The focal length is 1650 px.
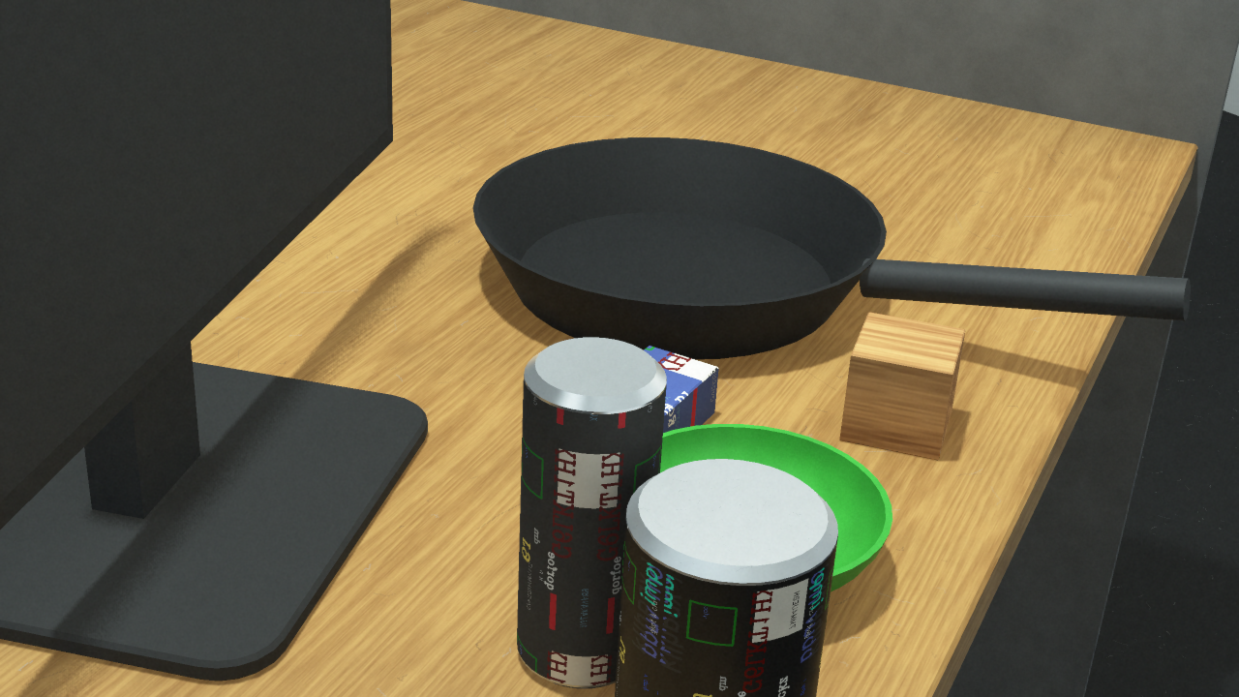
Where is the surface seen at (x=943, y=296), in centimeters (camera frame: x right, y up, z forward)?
(17.6, 2.8, 89.3)

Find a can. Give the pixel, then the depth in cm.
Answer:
(581, 500), 60.5 cm

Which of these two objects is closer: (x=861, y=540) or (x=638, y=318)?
(x=861, y=540)

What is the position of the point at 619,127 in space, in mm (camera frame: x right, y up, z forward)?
(0, 162, 1202)

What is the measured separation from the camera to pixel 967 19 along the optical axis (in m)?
1.27

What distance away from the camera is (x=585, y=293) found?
865mm

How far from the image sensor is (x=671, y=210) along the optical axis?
106.0 centimetres

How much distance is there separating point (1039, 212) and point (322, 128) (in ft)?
1.67

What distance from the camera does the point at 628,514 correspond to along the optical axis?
57.2cm

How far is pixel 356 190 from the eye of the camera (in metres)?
1.08

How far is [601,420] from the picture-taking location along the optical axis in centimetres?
58.9

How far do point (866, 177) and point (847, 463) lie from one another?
429mm

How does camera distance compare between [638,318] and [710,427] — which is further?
[638,318]

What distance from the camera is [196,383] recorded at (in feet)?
2.71

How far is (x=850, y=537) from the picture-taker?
2.403 feet

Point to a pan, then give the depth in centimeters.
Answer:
(734, 250), 101.4 centimeters

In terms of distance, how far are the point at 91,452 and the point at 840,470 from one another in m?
0.33

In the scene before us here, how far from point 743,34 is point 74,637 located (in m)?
0.86
